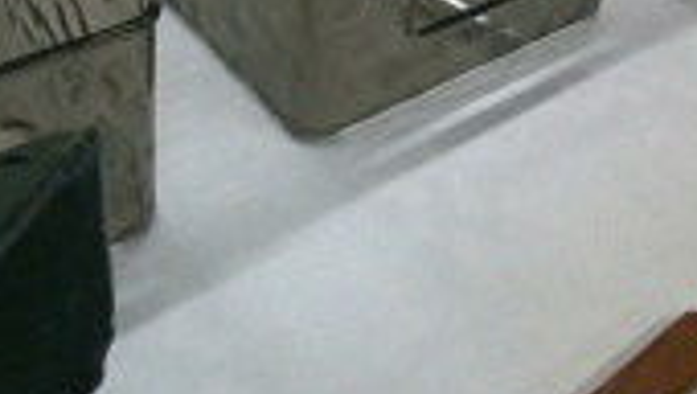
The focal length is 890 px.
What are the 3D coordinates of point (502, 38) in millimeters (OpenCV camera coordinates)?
(55, -56, 313)

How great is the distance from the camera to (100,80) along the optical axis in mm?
199

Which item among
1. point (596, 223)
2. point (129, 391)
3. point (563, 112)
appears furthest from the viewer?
point (563, 112)

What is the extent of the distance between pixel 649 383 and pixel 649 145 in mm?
102

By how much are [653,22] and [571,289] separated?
14.7 cm

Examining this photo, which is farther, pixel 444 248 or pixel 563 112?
pixel 563 112

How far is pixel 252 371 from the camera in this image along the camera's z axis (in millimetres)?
229

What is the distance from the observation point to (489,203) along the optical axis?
27.6 centimetres

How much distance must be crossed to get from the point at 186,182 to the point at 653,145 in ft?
0.517

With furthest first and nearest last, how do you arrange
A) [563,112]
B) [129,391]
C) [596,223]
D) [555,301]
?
[563,112] > [596,223] > [555,301] > [129,391]

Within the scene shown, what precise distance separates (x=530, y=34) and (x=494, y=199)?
0.080 m

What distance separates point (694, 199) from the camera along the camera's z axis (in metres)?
0.288

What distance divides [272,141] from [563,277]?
98mm

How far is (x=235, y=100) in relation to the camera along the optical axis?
0.292 m

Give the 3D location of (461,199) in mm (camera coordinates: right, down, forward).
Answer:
(35, 0, 276)

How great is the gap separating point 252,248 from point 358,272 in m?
0.031

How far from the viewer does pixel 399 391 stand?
0.754 feet

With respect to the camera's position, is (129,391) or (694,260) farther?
(694,260)

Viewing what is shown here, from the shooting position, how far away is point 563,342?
0.806ft

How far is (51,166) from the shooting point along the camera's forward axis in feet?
0.291

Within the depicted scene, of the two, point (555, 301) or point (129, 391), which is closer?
point (129, 391)

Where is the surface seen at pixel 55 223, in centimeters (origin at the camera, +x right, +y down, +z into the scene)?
(-2.8, 0.2, 8.6)

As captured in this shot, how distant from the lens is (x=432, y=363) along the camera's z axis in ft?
0.775
